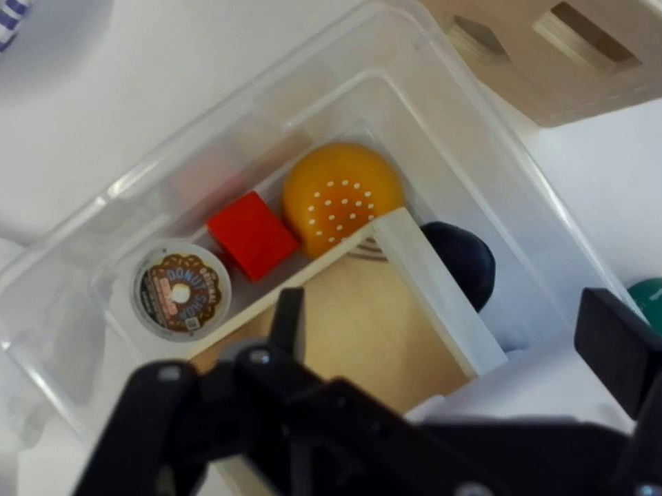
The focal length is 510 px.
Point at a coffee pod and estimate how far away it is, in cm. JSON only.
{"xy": [181, 291], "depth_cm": 24.1}
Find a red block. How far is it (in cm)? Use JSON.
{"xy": [252, 235], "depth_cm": 25.6}
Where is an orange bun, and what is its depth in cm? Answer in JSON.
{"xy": [343, 196], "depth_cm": 26.9}
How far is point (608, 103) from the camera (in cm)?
22.5
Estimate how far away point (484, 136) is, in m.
0.202
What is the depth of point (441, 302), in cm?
22.3
